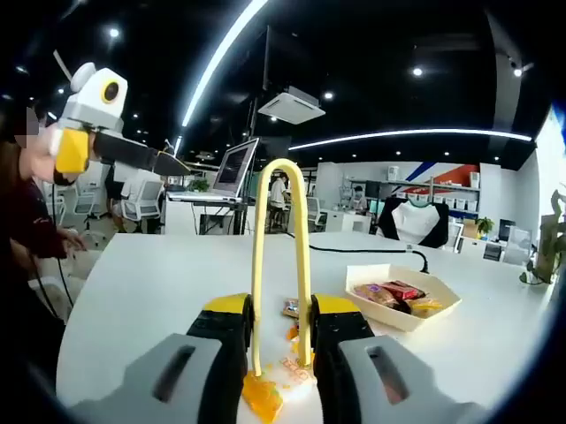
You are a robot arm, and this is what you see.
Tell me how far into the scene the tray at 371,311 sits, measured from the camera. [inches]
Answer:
7.2
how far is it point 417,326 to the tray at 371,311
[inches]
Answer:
2.6
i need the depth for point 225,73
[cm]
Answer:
232.3
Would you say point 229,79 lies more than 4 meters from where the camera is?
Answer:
no
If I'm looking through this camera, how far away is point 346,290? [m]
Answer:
0.216
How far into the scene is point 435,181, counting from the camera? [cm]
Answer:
354.5
